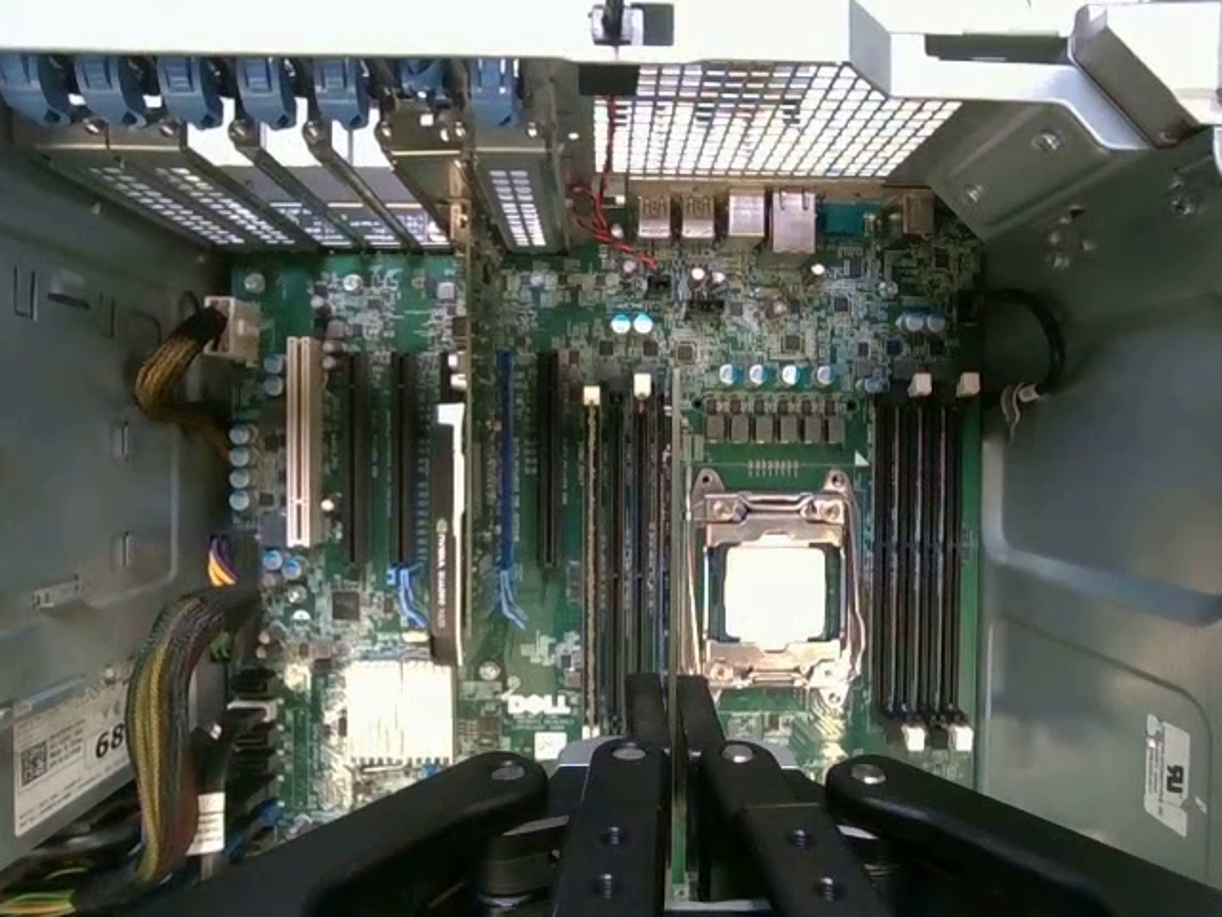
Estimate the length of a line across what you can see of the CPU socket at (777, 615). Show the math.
Real span ≈ 8.2 cm
Edges: (770, 493), (782, 684)
Span in the image = √((782 - 770)² + (684 - 493)²) = 191 px
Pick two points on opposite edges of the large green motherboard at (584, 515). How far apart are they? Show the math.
Real span ≈ 30.8 cm
Edges: (259, 539), (979, 488)
Span in the image = √((979 - 259)² + (539 - 488)²) = 722 px
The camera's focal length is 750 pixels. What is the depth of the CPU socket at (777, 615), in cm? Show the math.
Depth = focal length · real span / span in the image = 750 · 8.2 / 191 = 32.2 cm
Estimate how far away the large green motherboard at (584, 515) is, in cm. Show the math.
Depth = focal length · real span / span in the image = 750 · 30.8 / 722 = 32.0 cm
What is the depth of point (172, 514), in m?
0.288
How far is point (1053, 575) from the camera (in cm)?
27.8
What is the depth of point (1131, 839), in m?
0.232
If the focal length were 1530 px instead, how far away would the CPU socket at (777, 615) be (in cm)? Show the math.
Depth = focal length · real span / span in the image = 1530 · 8.2 / 191 = 65.7 cm
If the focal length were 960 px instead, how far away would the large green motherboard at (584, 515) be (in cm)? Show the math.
Depth = focal length · real span / span in the image = 960 · 30.8 / 722 = 41.0 cm
